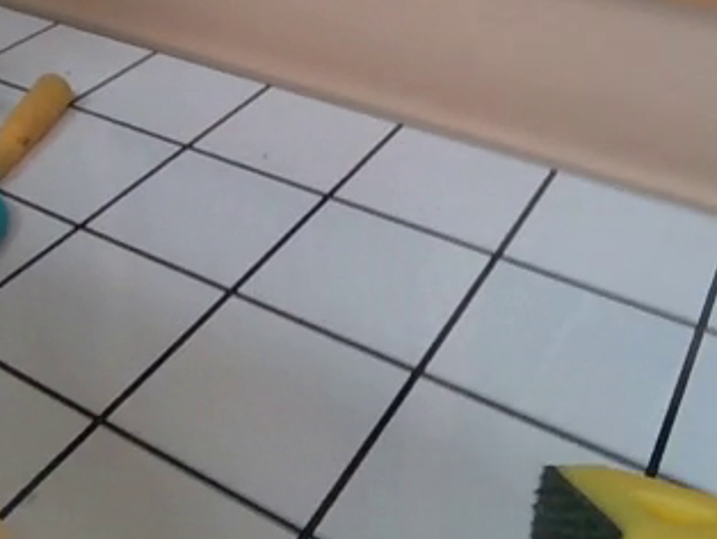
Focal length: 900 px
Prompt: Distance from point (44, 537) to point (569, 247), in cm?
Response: 30.3

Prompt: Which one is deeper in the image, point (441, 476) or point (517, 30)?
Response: point (517, 30)

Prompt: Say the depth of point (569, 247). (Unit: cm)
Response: 49.8

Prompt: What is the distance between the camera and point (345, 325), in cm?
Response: 43.4

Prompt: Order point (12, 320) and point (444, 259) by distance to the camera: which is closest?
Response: point (12, 320)

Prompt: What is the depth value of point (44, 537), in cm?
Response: 32.9

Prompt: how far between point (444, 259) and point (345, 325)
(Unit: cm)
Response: 7.5

